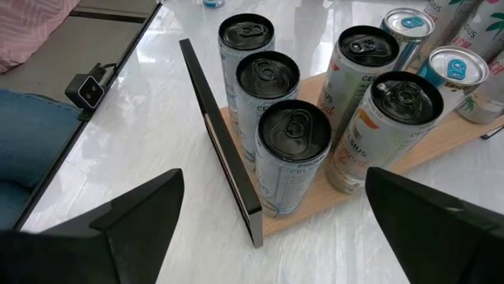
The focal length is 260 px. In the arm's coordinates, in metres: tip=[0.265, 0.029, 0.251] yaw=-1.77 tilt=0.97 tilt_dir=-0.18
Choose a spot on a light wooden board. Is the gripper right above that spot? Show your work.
Light wooden board: at (455, 131)
Going straight down, the gripper lands at: (267, 274)
Error right in the image: about 0.273 m
Error up in the image: about 0.172 m
Image right, in the arm's axes = (cos(yaw), sin(yaw)) = (cos(-1.77), sin(-1.77)) = (-0.198, -0.980)
Image up, in the arm's axes = (-sin(yaw), cos(yaw)) = (0.980, -0.198)
Move = error right * image right + error up * image up = 0.273 * (-0.198, -0.980) + 0.172 * (0.980, -0.198) = (0.115, -0.302) m
Goal = tip + move = (0.265, 0.029) + (0.115, -0.302) = (0.380, -0.273) m
Distance to move = sqrt(0.115^2 + (-0.302)^2) = 0.323 m
Lined up (within 0.02 m)? 0.323 >= 0.02, so no
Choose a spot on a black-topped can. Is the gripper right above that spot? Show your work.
Black-topped can: at (246, 30)
Going straight down, the gripper lands at: (267, 274)
Error right in the image: about -0.017 m
Error up in the image: about 0.182 m
Image right, in the arm's axes = (cos(yaw), sin(yaw)) = (cos(-1.77), sin(-1.77)) = (-0.198, -0.980)
Image up, in the arm's axes = (-sin(yaw), cos(yaw)) = (0.980, -0.198)
Move = error right * image right + error up * image up = -0.017 * (-0.198, -0.980) + 0.182 * (0.980, -0.198) = (0.182, -0.019) m
Goal = tip + move = (0.265, 0.029) + (0.182, -0.019) = (0.447, 0.010) m
Distance to move = sqrt(0.182^2 + (-0.019)^2) = 0.183 m
Lined up (within 0.02 m)? 0.183 >= 0.02, so no
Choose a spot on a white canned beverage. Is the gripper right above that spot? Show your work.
White canned beverage: at (266, 81)
Going straight down, the gripper lands at: (267, 274)
Error right in the image: about 0.000 m
Error up in the image: about 0.117 m
Image right, in the arm's axes = (cos(yaw), sin(yaw)) = (cos(-1.77), sin(-1.77)) = (-0.198, -0.980)
Image up, in the arm's axes = (-sin(yaw), cos(yaw)) = (0.980, -0.198)
Move = error right * image right + error up * image up = 0.000 * (-0.198, -0.980) + 0.117 * (0.980, -0.198) = (0.115, -0.023) m
Goal = tip + move = (0.265, 0.029) + (0.115, -0.023) = (0.380, 0.006) m
Distance to move = sqrt(0.115^2 + (-0.023)^2) = 0.117 m
Lined up (within 0.02 m)? 0.117 >= 0.02, so no
